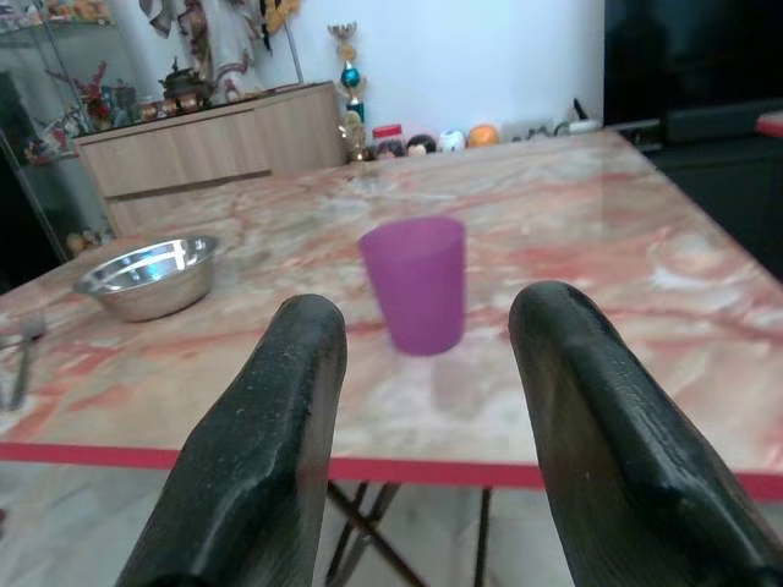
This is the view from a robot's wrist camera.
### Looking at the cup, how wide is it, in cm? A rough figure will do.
6

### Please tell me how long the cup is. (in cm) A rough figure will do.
10

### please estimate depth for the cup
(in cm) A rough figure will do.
32

